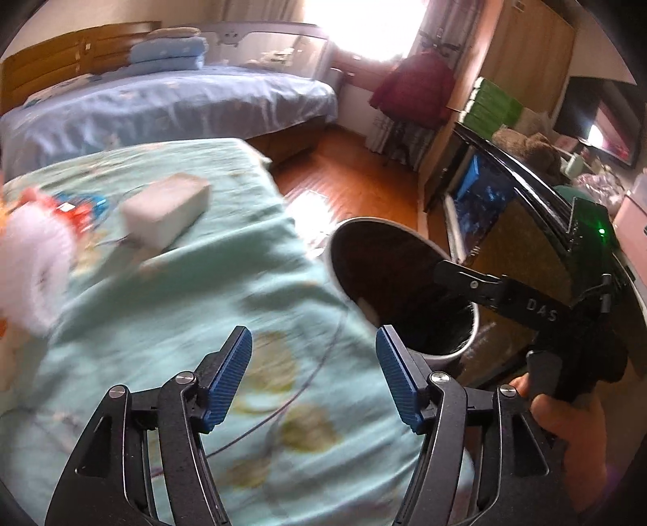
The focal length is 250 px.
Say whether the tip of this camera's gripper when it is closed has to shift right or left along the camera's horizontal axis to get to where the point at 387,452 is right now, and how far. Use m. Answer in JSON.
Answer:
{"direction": "right", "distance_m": 0.043}

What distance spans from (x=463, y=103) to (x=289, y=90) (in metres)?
1.067

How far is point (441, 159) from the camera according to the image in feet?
4.113

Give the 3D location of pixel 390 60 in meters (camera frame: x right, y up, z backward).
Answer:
(0.739, 1.922, -1.666)

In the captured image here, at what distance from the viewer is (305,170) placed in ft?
4.671

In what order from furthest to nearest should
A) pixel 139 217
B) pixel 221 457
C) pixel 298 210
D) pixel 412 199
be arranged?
pixel 412 199 → pixel 298 210 → pixel 139 217 → pixel 221 457

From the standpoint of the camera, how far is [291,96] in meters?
0.956

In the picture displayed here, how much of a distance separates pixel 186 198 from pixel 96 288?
99 mm

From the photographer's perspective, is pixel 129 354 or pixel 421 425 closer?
pixel 421 425

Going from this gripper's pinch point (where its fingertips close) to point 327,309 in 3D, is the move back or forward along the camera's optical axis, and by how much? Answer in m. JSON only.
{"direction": "forward", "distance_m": 0.039}

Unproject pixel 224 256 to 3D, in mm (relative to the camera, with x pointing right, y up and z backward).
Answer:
(-64, 7, -177)

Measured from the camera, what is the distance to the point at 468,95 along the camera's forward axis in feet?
3.303

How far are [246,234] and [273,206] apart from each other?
2.48 inches

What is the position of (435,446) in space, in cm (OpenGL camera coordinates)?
(3.2, -4.6, -4.5)

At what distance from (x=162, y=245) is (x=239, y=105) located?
2.394ft

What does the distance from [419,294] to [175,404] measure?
0.350 meters

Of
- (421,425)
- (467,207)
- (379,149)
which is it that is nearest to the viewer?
(421,425)

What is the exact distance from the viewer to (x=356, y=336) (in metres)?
0.161

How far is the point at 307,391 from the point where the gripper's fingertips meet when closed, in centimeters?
3.5

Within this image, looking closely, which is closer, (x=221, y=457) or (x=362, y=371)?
(x=221, y=457)

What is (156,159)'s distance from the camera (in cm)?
25.9

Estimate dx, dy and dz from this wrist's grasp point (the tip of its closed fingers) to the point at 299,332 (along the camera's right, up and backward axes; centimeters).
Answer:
(-0.7, -0.7, -2.3)

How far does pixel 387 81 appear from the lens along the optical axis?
1.589 m

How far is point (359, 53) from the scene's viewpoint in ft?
5.709

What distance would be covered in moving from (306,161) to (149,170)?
1414mm

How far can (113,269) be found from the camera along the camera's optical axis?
14.5 centimetres

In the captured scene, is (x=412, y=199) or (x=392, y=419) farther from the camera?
(x=412, y=199)
